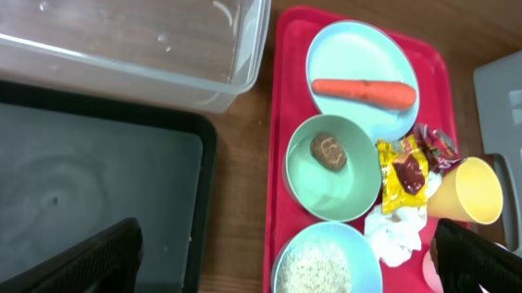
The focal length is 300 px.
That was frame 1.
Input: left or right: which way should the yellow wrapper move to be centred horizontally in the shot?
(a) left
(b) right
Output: (a) left
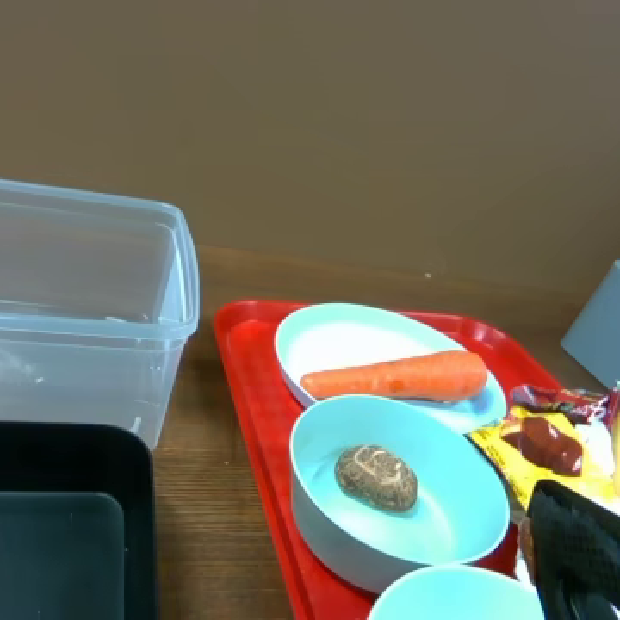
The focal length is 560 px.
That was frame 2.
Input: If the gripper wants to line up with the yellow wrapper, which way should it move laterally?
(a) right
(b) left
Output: (a) right
